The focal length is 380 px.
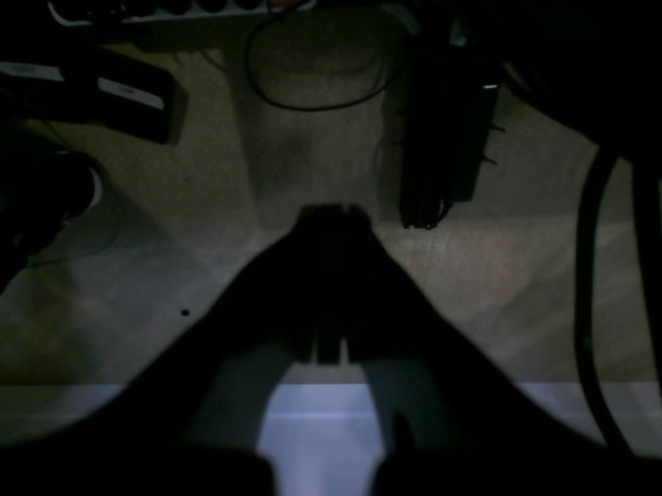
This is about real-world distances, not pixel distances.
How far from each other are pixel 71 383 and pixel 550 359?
1580 millimetres

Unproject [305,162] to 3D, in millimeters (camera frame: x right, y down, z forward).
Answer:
(-48, -155, 685)

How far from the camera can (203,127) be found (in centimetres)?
64.1

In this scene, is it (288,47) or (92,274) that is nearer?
(288,47)

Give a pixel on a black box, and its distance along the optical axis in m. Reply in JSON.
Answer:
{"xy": [448, 136], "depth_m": 0.596}

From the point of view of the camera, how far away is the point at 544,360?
1135mm

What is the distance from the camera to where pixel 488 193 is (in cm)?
73.0

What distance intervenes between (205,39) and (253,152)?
0.19m

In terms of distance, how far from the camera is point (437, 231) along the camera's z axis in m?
0.79

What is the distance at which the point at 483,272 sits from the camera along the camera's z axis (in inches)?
34.52

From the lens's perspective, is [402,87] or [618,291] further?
[618,291]

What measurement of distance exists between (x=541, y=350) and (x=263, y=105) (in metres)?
1.02

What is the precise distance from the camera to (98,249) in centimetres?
84.2

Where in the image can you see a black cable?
(324,108)

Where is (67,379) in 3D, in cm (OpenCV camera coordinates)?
(-90.4, 45.4, 125.7)

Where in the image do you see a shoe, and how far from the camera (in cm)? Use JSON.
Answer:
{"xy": [75, 187], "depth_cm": 66.4}

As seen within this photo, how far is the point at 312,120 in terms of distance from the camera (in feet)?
2.07

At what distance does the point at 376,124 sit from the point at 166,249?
53.7 cm

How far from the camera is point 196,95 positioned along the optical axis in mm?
604
